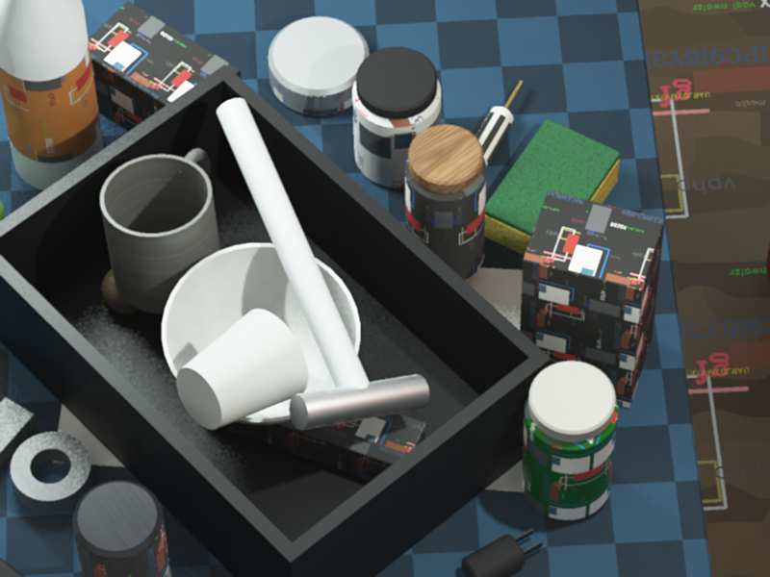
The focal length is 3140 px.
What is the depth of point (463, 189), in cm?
244.7
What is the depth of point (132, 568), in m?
2.296
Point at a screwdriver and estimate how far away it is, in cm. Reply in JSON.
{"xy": [496, 127], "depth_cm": 261.3}
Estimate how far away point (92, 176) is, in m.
2.474
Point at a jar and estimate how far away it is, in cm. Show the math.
Position in the image: (448, 195)
Endpoints: (405, 202), (484, 202)
Apparent size = 484 - 405 = 79 px
Real size ≈ 6.2 cm
Distance = focal length × real size / apparent size = 3140 × 6.2 / 79 = 246.4 cm
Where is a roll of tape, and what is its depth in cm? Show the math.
Position in the image: (45, 453)
Endpoints: (43, 433), (59, 511)
Apparent size = √((59 - 43)² + (511 - 433)²) = 80 px
Real size ≈ 6.5 cm
Distance = focal length × real size / apparent size = 3140 × 6.5 / 80 = 255.1 cm
